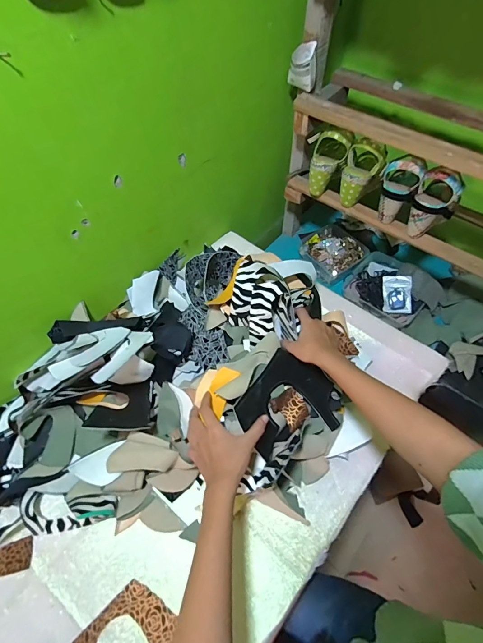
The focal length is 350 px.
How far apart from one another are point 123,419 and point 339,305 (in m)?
0.54

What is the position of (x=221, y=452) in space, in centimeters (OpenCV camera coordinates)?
(-2.8, 18.0, 48.6)

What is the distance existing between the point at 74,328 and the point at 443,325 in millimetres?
918

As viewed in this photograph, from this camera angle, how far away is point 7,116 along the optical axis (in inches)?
16.81

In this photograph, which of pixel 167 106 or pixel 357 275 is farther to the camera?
pixel 357 275

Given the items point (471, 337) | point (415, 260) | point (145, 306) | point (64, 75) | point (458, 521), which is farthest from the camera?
point (415, 260)

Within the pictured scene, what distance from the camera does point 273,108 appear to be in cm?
84.1

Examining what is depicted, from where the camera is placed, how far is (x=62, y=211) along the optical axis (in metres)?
0.55

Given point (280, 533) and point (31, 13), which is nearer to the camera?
point (31, 13)

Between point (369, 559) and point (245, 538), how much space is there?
840 millimetres

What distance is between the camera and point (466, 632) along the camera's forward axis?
24.4 centimetres

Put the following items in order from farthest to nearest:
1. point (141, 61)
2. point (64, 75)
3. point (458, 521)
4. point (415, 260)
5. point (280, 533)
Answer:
point (415, 260), point (280, 533), point (141, 61), point (64, 75), point (458, 521)

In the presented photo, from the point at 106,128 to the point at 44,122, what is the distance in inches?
3.71

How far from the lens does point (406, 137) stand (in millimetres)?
681

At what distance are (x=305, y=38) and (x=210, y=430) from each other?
79.0 cm

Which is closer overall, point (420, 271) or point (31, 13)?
point (31, 13)

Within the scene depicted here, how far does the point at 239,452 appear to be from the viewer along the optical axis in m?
0.48

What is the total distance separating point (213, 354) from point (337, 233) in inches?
25.17

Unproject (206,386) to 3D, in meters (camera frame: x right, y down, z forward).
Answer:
(-0.061, 0.111, 0.601)

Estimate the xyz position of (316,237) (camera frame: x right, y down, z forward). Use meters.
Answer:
(0.228, -0.254, 1.068)

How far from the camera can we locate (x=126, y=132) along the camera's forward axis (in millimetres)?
559

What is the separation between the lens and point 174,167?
2.244ft

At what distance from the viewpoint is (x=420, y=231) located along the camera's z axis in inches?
30.72
